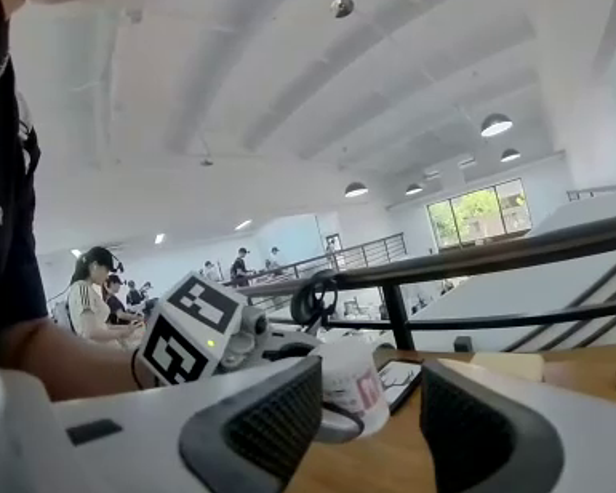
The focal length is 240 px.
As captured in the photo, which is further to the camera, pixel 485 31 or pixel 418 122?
pixel 418 122

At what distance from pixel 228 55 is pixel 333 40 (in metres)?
1.347

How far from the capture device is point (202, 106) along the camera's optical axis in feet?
10.770

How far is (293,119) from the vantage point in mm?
4285

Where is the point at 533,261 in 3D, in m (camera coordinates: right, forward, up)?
(0.557, 0.437, -0.044)

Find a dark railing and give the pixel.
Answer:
[613, 237]

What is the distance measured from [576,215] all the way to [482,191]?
4.585 metres

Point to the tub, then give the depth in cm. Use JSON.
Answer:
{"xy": [348, 391], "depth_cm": 17.4}

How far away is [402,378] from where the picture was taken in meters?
0.553

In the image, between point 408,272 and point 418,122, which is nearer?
point 408,272

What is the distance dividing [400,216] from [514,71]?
14.010 feet

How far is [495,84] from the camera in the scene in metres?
3.153

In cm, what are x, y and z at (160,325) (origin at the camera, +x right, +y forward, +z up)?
(-11.7, 18.1, -6.1)

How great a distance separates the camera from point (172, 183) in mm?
4759

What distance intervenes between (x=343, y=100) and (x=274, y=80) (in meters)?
1.313

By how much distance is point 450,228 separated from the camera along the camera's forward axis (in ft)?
17.839

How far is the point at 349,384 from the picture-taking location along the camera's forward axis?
17.5 cm

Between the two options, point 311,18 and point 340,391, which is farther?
point 311,18

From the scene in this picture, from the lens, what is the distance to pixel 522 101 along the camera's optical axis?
3.338 meters
